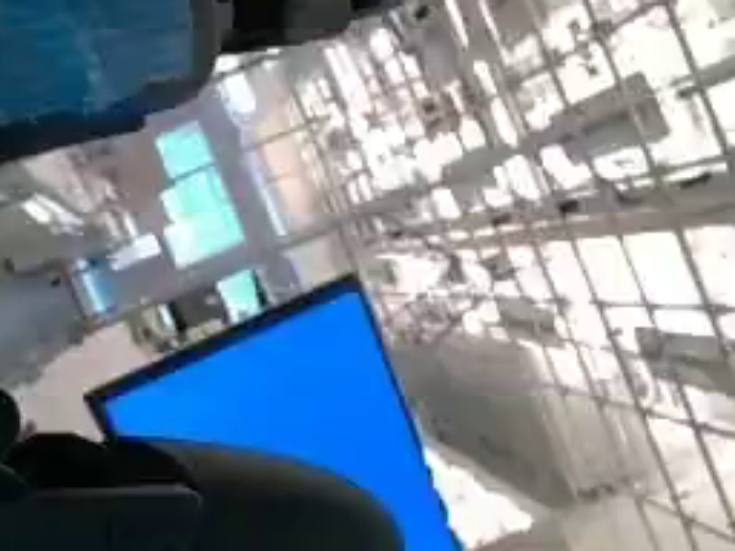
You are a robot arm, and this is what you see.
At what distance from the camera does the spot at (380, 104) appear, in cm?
~615.4 centimetres.
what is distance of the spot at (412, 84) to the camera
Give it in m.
~6.223 metres.
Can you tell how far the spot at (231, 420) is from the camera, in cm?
~136.3 centimetres.
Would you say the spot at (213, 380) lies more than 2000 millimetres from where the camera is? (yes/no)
No.
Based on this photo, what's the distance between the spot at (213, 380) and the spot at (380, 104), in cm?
~492.1 centimetres.
